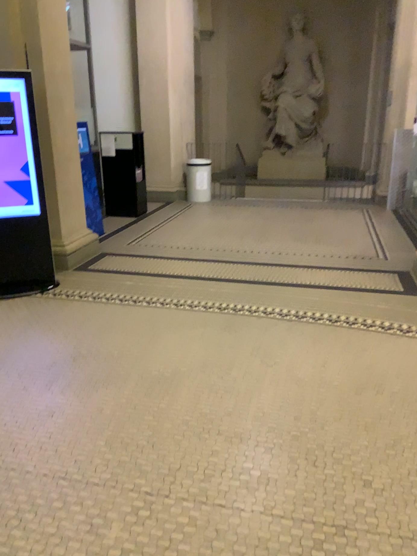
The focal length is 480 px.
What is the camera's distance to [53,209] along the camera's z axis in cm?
443

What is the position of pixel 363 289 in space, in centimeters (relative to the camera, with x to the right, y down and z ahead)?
(140, 10, 432)

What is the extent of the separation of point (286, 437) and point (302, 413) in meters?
0.23

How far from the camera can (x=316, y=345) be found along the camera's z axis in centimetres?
327

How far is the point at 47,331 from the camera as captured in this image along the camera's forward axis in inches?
137

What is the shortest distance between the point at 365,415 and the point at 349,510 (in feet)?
2.23

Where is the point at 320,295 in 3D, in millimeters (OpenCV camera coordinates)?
(967, 152, 4143)

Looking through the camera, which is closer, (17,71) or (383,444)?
(383,444)

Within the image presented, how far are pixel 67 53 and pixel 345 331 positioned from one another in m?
3.66

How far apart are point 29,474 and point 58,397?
2.02 feet

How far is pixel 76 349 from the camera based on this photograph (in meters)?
3.20

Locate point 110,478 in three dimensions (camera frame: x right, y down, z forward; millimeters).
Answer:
(-419, 857, 2060)

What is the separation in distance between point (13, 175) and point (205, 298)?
1.92 meters

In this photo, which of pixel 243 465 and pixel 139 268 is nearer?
pixel 243 465

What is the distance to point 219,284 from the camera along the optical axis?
4.37 m

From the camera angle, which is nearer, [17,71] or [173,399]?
[173,399]

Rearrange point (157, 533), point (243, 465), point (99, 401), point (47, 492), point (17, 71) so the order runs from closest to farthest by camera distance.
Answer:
point (157, 533)
point (47, 492)
point (243, 465)
point (99, 401)
point (17, 71)

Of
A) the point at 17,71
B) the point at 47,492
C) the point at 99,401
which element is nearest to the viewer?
the point at 47,492

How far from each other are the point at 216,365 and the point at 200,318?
73 cm

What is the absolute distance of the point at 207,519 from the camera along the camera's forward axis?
186cm

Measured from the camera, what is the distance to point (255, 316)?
147 inches

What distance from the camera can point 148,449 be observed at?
88.3 inches

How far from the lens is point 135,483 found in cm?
203
